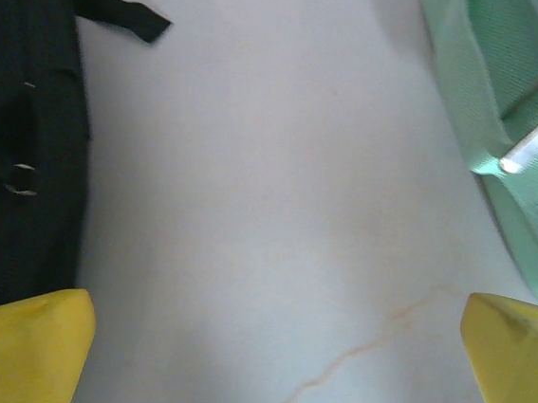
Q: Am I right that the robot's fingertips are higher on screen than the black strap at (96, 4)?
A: No.
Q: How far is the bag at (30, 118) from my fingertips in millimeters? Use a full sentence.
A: The separation between the fingertips and the bag at (30, 118) measures 133 mm.
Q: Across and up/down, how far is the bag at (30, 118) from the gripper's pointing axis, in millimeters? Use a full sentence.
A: Aligning the claw with the bag at (30, 118) in gripper coordinates takes 104 mm left and 25 mm up.
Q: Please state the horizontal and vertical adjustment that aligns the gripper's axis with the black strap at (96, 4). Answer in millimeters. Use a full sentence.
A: Aligning the claw with the black strap at (96, 4) in the gripper frame takes 128 mm left and 64 mm up.
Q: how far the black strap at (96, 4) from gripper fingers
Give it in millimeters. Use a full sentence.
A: The separation between the fingertips and the black strap at (96, 4) measures 259 mm.
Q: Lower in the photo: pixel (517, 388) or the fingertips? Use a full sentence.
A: Pixel (517, 388) is lower in the photo.
